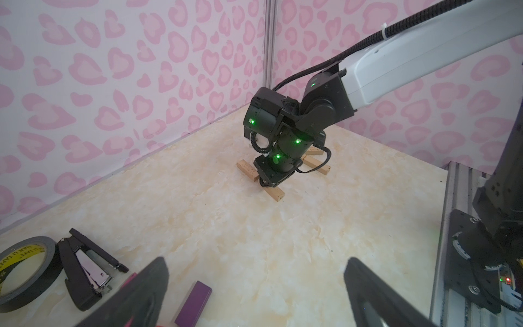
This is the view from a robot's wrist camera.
Which sideways direction, left or right, would not bring the gripper nearer to the stapler as the camera sees it? -> right
Is the gripper's horizontal pixel coordinate smaller or larger than the stapler's, when x is measured from the left edge of the camera image? -> larger
If the image is read out row by row starting from the top, is the stapler reached before the plain wood block @ 248,169? -> no
